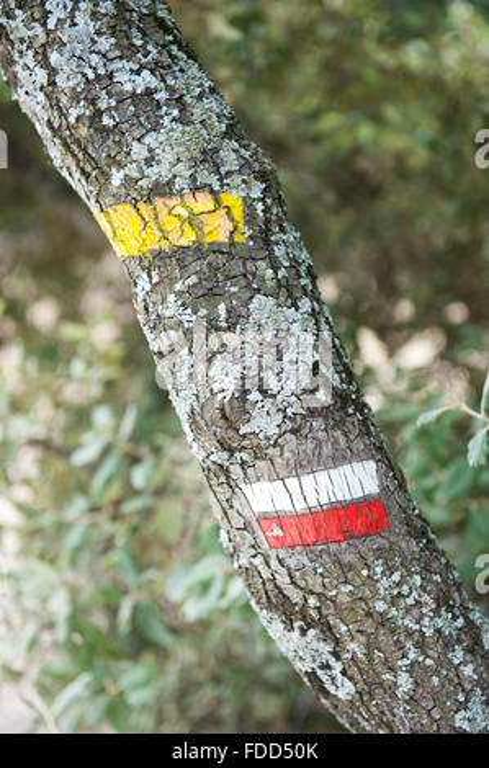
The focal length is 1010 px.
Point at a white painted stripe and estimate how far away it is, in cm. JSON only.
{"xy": [313, 489], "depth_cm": 77.6}
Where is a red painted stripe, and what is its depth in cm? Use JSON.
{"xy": [326, 525], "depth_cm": 78.7}
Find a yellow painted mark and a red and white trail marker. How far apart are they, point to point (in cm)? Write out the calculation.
Yellow painted mark: pixel (174, 223), depth ≈ 76.2 cm
Red and white trail marker: pixel (319, 505), depth ≈ 78.1 cm
Difference in the image plane ≈ 24.2 cm
Depth difference = 78.1 - 76.2 = 1.9 cm
Straight-line distance = √(difference in the image plane² + depth difference²) = √(24.2² + 1.9²) = 24.3 cm
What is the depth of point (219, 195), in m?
0.77
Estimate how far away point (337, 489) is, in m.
0.78
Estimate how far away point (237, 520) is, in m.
0.81
